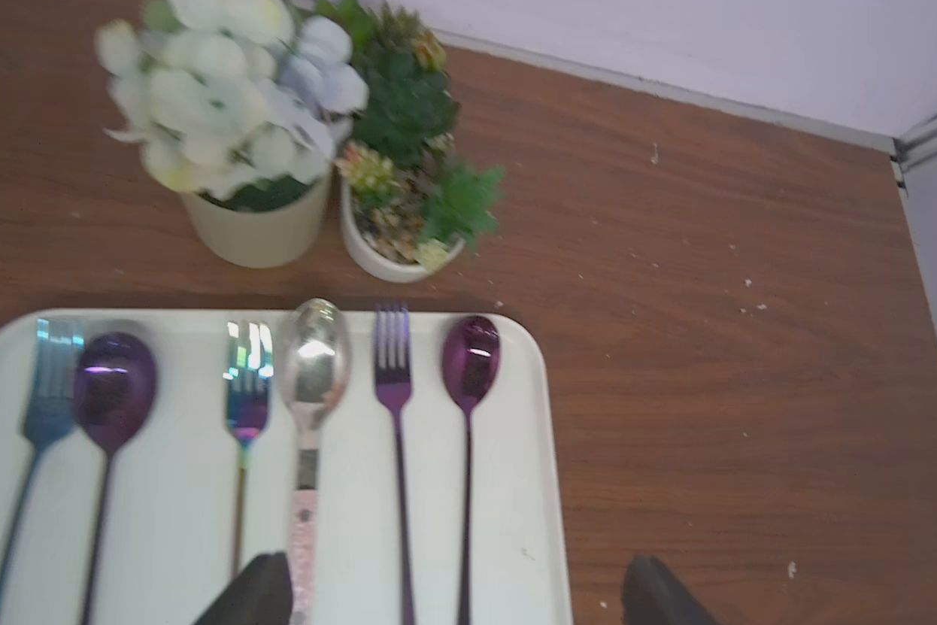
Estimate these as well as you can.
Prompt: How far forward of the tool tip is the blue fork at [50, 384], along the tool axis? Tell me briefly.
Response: Something like 14.1cm.

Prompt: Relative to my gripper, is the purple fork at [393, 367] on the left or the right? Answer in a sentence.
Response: Pretty sure it's left.

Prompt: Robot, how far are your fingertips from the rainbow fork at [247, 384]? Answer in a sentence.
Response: The rainbow fork at [247, 384] is 22.1cm away.

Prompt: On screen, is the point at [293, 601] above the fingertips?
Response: No.

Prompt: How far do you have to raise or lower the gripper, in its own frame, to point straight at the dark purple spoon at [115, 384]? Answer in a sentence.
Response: Shift 7.4cm down.

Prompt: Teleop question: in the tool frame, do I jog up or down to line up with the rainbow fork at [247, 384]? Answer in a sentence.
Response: Shift down.

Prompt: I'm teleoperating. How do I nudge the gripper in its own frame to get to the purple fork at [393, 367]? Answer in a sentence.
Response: Move 3.5cm left, 10.3cm down and 19.0cm forward.

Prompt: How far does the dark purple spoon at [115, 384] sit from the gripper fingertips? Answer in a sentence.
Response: Distance is 23.1cm.

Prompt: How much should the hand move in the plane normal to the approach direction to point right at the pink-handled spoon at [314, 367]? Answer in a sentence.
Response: Go 7.5cm left and 8.4cm down.

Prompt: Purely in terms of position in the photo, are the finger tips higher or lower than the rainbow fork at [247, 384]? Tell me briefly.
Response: In the photo, the finger tips appear lower than the rainbow fork at [247, 384].

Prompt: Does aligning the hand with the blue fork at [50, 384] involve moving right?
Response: No.

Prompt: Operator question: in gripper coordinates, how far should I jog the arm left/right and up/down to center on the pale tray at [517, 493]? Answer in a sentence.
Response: It's 4.2cm right and 17.4cm down in the gripper's frame.

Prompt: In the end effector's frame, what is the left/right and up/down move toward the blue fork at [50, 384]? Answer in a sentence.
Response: Shift 20.2cm left and 7.5cm down.

